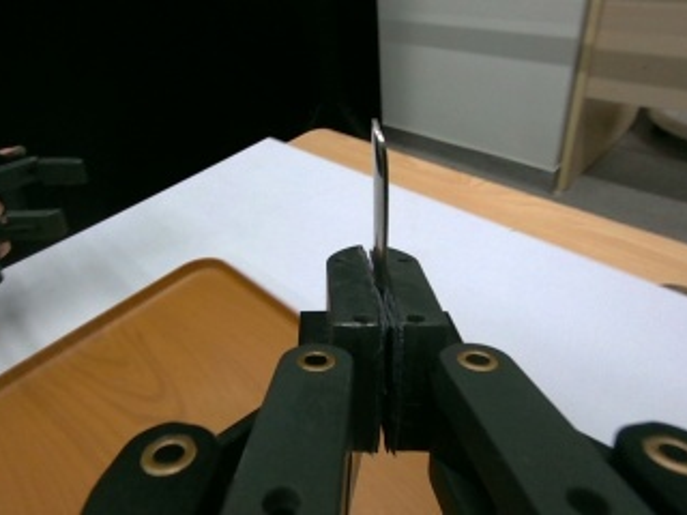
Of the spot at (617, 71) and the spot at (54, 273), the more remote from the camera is the spot at (617, 71).
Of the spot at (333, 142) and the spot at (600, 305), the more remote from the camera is the spot at (333, 142).
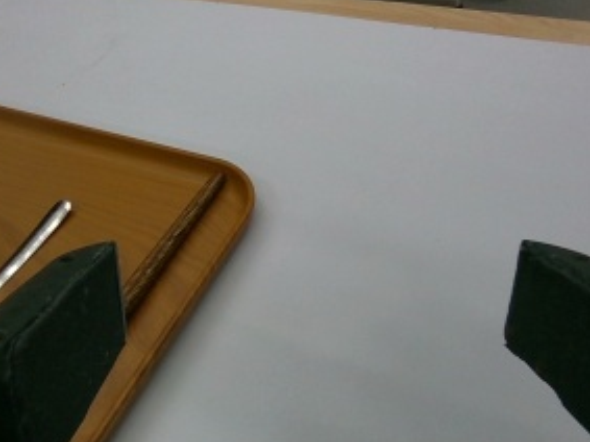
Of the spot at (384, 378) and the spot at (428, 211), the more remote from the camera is the spot at (428, 211).
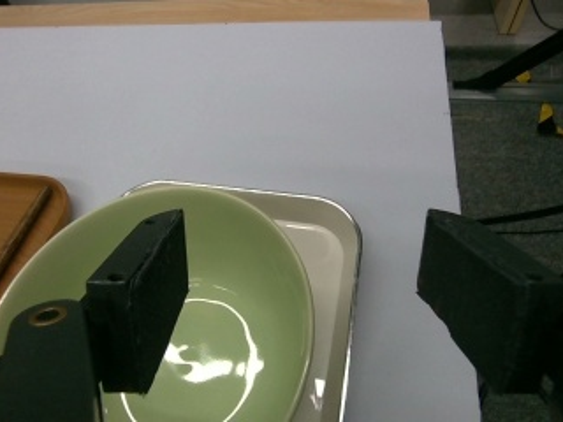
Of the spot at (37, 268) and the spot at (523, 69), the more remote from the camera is the spot at (523, 69).
